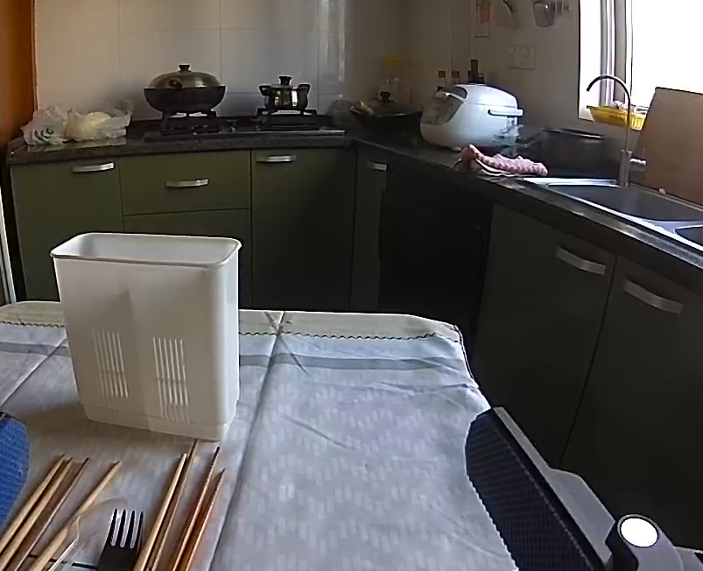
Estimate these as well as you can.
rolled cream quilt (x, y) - Rolled cream quilt not found.
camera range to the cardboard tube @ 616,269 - Not in frame.
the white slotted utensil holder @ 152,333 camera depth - 388 mm.
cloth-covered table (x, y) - 360,456
